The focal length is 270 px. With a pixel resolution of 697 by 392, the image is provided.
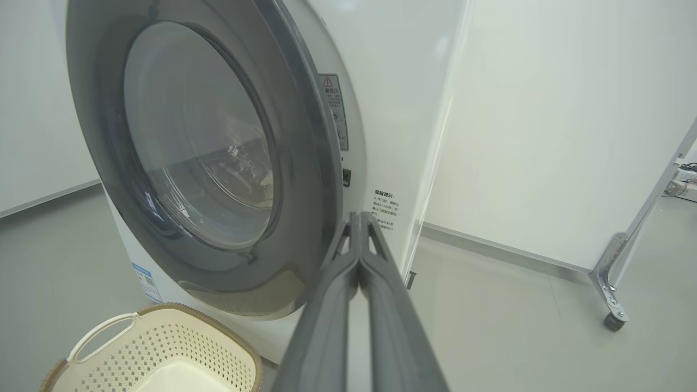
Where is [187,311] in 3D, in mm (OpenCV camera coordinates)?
(-298, 175, 489)

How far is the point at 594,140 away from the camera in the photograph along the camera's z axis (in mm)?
689

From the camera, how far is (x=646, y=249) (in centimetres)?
107.7

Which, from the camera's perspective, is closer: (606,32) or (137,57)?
(137,57)

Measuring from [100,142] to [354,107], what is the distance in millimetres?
414

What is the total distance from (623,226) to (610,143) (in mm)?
259

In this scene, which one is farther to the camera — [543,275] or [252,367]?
[543,275]

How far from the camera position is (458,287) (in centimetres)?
83.0

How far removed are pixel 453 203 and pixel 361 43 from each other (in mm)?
767

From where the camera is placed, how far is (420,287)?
81.6 cm

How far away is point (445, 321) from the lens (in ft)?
2.344

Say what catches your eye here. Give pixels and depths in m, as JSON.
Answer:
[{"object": "castor", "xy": [615, 321], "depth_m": 0.709}]

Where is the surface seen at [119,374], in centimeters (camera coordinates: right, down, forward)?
(-40.6, 28.2, 45.5)

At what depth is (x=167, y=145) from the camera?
42.0 centimetres

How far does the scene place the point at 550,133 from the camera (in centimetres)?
71.8

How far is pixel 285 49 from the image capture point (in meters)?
0.210

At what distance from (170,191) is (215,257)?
0.485 ft

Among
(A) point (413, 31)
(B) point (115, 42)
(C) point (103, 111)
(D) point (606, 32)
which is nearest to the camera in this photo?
(A) point (413, 31)
